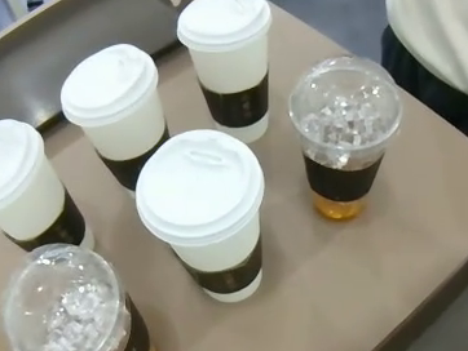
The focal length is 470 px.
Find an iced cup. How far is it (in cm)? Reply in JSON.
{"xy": [345, 103], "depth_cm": 33.7}
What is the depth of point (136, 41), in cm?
63.6
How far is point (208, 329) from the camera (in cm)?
43.0
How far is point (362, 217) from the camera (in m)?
0.482
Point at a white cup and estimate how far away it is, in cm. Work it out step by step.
Pixel: (202, 183)
Edge pixels: (140, 215), (257, 217)
Size in the image = √((257 - 140)² + (217 - 215)²) = 117 px
Actual size ≈ 8.0 cm
Distance from the camera = focal length · actual size / size in the image = 470 · 8.0 / 117 = 32.1 cm
